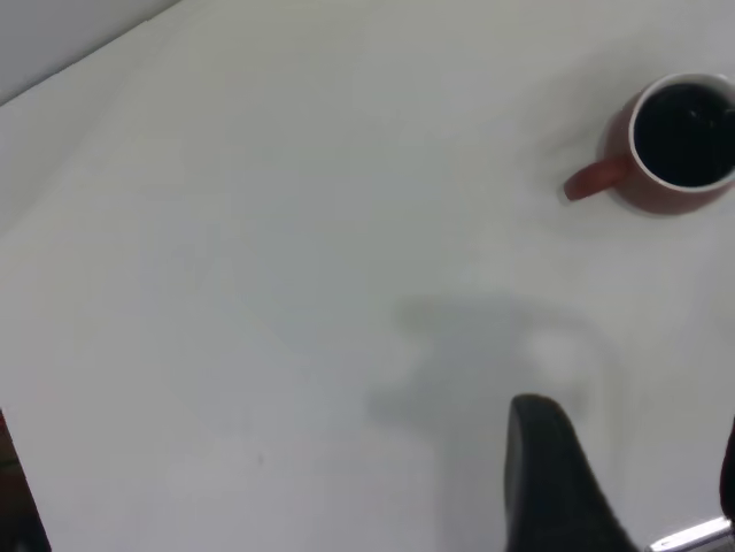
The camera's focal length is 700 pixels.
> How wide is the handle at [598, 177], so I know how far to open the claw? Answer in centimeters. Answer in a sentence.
A grasp on the handle at [598, 177] requires a jaw opening of about 2 centimeters.
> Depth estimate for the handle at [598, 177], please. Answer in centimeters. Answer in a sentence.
The estimated depth of the handle at [598, 177] from the camera is 49 centimeters.
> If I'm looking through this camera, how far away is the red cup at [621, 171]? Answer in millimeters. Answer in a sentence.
The red cup at [621, 171] appears at a camera distance of 482 millimeters.
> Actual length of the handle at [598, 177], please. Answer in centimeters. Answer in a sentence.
End to end, the handle at [598, 177] spans about 5 centimeters.
